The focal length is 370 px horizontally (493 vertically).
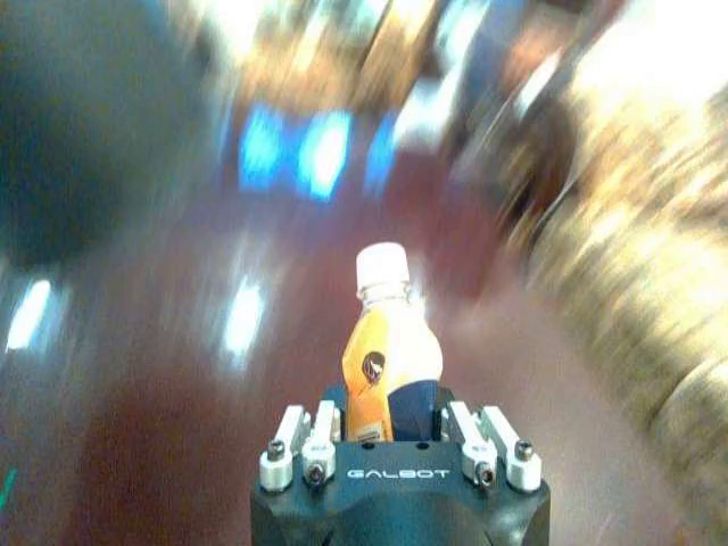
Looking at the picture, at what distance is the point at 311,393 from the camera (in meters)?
0.435

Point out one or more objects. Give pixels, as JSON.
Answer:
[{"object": "bottle", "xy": [387, 358]}]
